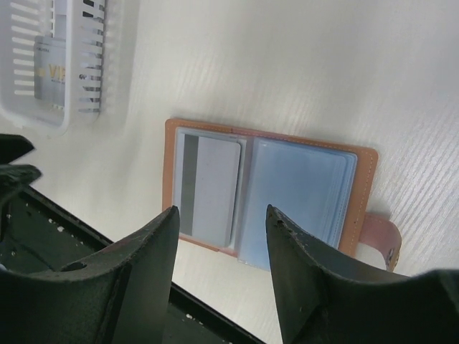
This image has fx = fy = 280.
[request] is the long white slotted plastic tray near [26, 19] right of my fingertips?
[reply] No.
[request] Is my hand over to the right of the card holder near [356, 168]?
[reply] No.
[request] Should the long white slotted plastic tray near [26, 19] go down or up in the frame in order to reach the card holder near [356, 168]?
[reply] Down.
